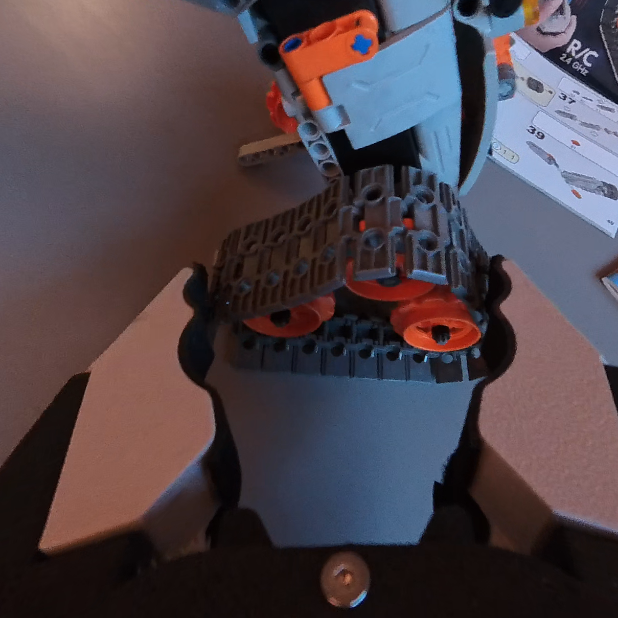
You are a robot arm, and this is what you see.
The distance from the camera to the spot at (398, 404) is 17.1 cm.
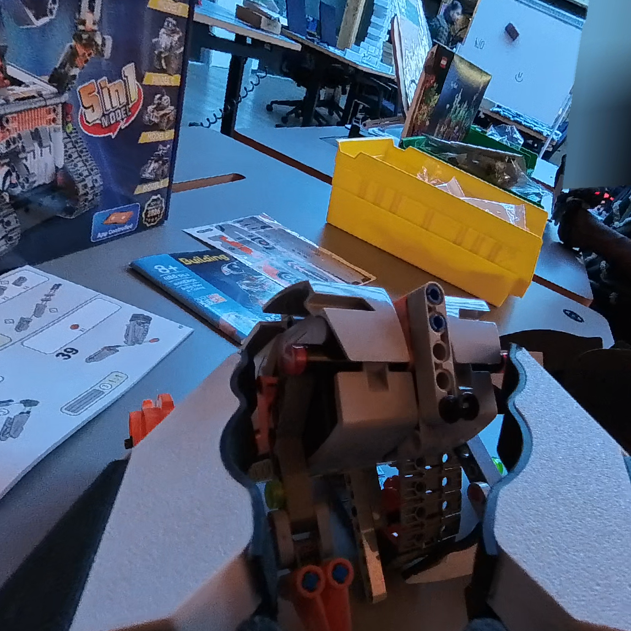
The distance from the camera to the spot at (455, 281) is 58.0 cm.
